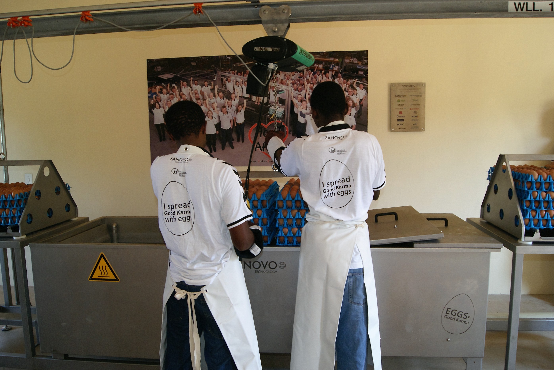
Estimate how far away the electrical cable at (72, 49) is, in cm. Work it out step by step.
Endpoints: (31, 45), (74, 45)
Real size ≈ 26.3 cm
Apparent size = 74 - 31 = 43 px
Focal length ≈ 420 px
Depth = focal length · real size / apparent size = 420 · 26.3 / 43 = 256.9 cm
